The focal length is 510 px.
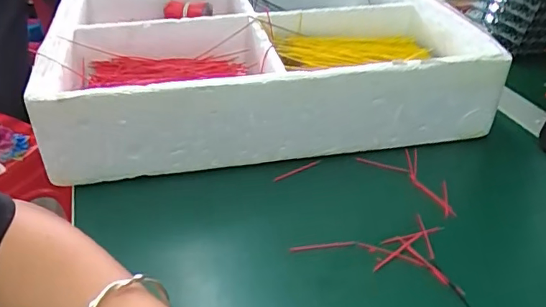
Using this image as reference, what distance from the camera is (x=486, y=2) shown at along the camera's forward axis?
0.652 metres

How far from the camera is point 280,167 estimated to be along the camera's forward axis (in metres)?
0.420

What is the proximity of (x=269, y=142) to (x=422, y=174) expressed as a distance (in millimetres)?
151

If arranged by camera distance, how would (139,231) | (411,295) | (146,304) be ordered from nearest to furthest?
(146,304), (411,295), (139,231)

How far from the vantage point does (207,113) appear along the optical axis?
0.373 m

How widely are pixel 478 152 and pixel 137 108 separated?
295mm

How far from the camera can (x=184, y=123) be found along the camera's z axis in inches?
14.86

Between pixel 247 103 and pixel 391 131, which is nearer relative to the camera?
pixel 247 103

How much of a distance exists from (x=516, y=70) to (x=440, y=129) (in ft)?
0.910

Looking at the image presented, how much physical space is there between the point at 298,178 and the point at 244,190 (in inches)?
1.74

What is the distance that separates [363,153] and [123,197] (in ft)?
0.664

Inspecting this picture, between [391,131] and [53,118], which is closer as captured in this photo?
[53,118]

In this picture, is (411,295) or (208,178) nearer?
(411,295)

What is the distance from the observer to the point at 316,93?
386 millimetres

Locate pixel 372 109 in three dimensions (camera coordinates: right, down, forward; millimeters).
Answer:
(78, -35, 401)

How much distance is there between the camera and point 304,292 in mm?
313

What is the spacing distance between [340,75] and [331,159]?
0.248 ft

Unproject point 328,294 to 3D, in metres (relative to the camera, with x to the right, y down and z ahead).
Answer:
(0.034, 0.086, 0.313)

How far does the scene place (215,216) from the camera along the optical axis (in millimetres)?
395

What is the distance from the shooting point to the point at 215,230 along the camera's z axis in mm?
386

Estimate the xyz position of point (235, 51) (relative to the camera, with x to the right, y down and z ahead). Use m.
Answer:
(-0.037, -0.099, 0.491)

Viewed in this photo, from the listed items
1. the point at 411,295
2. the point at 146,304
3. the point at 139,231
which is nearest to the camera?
the point at 146,304

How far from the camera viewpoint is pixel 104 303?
235 millimetres
